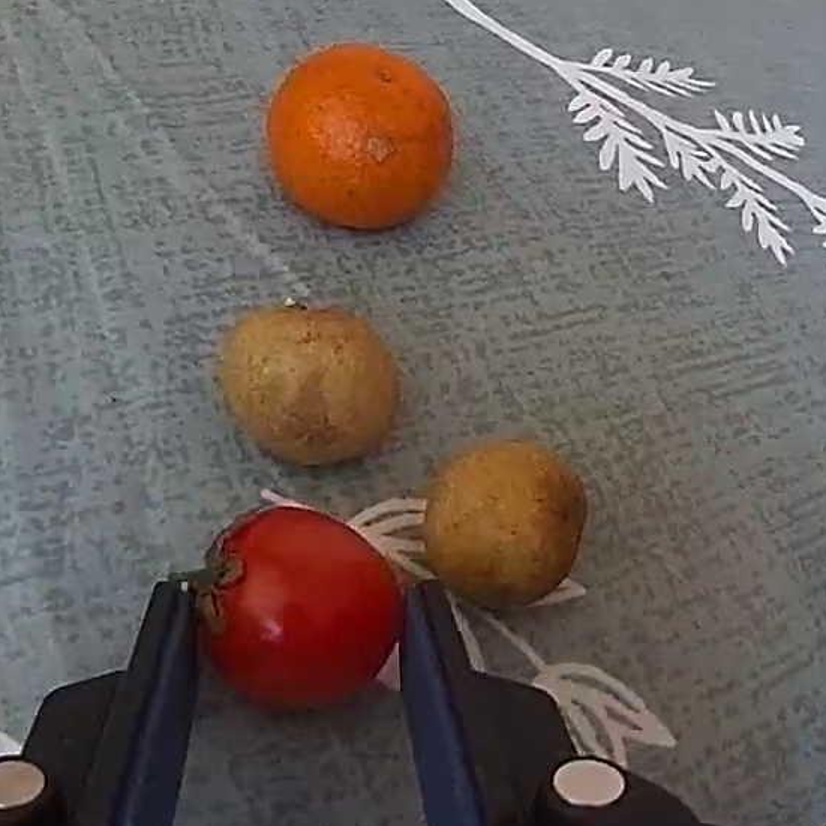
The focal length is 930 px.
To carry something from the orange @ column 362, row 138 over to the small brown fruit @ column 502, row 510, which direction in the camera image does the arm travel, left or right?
right

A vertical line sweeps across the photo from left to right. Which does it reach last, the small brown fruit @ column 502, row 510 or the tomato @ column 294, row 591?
the small brown fruit

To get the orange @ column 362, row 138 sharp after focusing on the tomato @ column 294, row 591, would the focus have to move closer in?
no

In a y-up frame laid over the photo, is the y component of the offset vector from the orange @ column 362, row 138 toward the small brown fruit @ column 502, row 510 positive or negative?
negative

